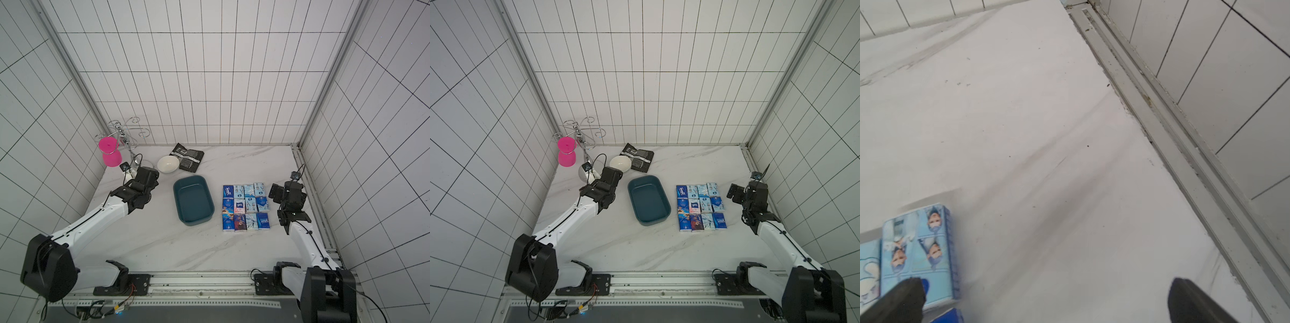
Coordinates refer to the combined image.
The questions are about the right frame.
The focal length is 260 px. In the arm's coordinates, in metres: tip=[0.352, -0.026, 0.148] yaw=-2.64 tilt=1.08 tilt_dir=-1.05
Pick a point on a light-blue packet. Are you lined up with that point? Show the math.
Light-blue packet: pixel (916, 254)
Where the gripper would land if it went straight down: (1051, 318)
Gap right in the image ≈ -0.106 m
Gap up in the image ≈ 0.038 m
Image right, in the arm's axes = (cos(yaw), sin(yaw)) = (cos(-2.64), sin(-2.64)) = (-0.877, -0.481)
Image up, in the arm's axes = (-sin(yaw), cos(yaw)) = (0.481, -0.877)
Move = gap right × image right + gap up × image up = -0.106 × (-0.877, -0.481) + 0.038 × (0.481, -0.877) = (0.111, 0.018) m
New position = tip + move = (0.352, -0.026) + (0.111, 0.018) = (0.463, -0.008) m
Length of the move = √(0.111² + 0.018²) = 0.112 m
Lined up (within 0.02 m)? 0.112 ≥ 0.02, so no
